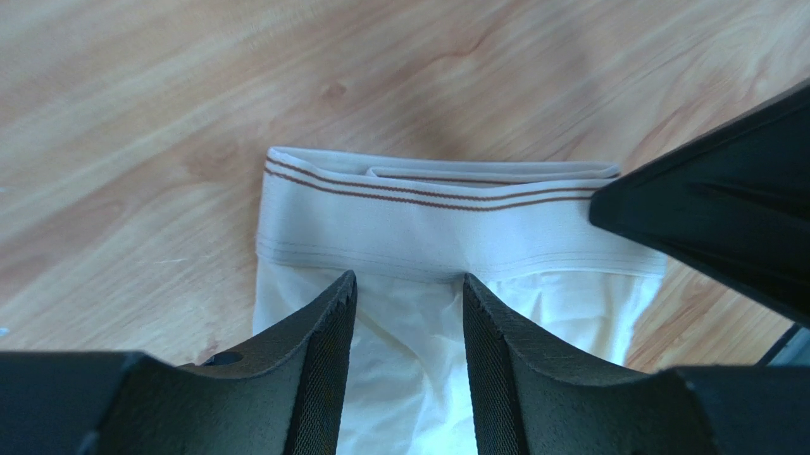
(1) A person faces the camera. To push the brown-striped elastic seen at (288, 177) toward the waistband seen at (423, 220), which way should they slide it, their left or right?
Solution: left
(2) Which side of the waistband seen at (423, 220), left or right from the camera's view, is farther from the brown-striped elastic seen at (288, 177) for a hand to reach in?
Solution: right
